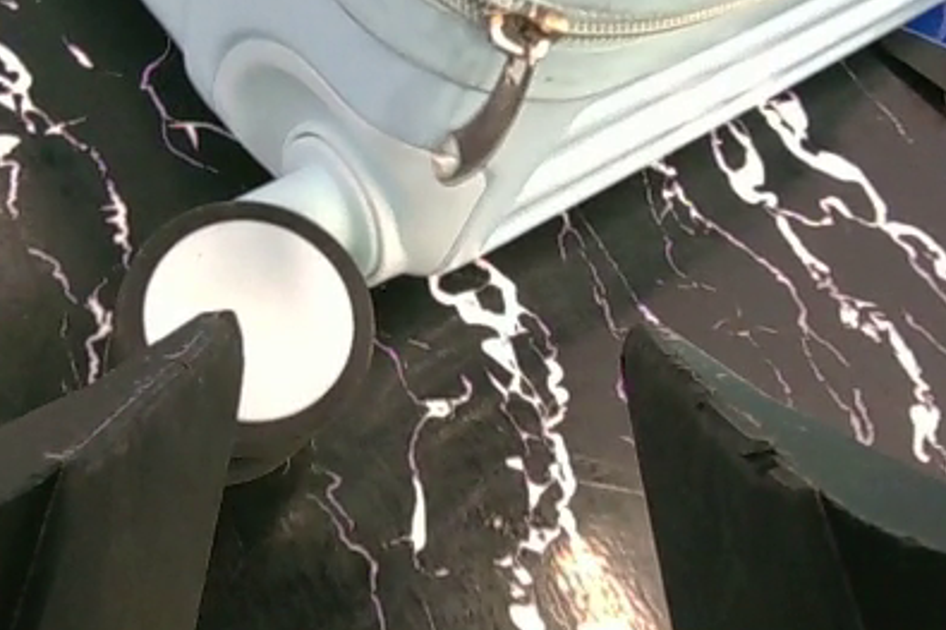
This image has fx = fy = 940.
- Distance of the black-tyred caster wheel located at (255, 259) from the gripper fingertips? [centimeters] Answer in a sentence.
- Distance from the claw tips to the black-tyred caster wheel located at (255, 259) is estimated at 6.3 centimeters.
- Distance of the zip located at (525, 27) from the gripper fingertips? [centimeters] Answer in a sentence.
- Distance from the claw tips to the zip located at (525, 27) is estimated at 5.8 centimeters.
